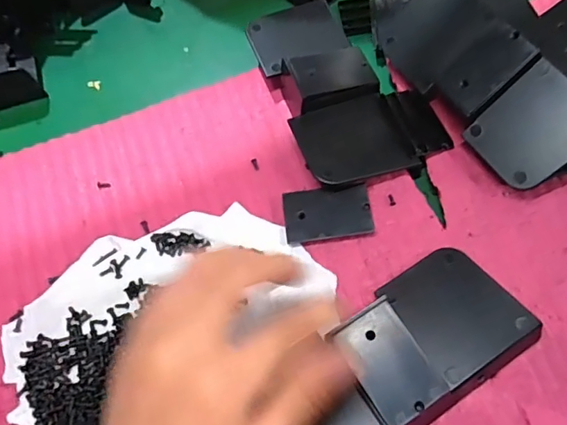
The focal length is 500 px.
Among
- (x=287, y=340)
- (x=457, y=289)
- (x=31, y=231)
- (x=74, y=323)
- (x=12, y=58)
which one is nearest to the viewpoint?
(x=287, y=340)

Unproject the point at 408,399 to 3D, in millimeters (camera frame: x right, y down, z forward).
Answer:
(63, 94, 246)

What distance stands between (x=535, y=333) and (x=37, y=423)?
276 millimetres

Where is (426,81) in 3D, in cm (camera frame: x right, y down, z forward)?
(10.1, -9.2, 34.4)

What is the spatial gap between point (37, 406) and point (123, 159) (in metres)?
0.16

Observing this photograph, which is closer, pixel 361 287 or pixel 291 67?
pixel 361 287

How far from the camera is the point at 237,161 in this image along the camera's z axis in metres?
0.36

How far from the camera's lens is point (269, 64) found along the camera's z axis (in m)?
0.36

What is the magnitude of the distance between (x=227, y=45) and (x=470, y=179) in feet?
0.73

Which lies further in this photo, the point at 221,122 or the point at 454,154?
the point at 221,122

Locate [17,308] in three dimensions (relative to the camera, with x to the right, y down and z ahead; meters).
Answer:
(-0.159, 0.059, 0.331)

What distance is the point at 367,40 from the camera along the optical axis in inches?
15.55

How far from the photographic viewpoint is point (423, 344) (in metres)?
0.27

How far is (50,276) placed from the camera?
33.7cm

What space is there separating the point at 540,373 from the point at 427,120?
177 millimetres

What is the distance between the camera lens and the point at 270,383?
0.681ft

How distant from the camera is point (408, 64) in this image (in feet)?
1.17

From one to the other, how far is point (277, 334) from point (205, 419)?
0.05 metres

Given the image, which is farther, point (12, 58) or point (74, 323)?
point (12, 58)

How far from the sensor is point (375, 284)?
0.996 ft

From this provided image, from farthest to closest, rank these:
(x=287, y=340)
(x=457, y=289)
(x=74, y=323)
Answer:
(x=74, y=323) → (x=457, y=289) → (x=287, y=340)

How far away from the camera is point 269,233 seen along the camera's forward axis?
325 millimetres

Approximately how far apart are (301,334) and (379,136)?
164 mm
